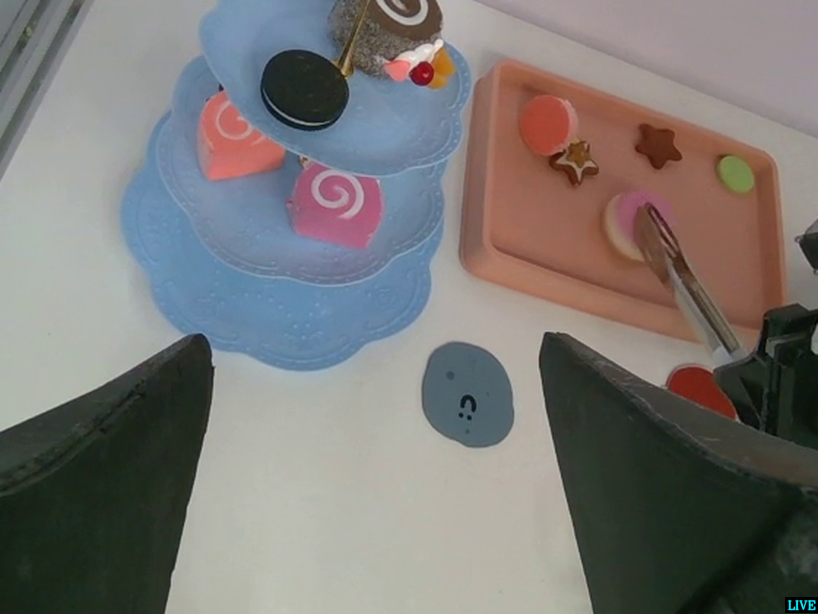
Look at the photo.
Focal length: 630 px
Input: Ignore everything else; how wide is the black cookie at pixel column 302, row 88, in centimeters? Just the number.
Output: 4.7
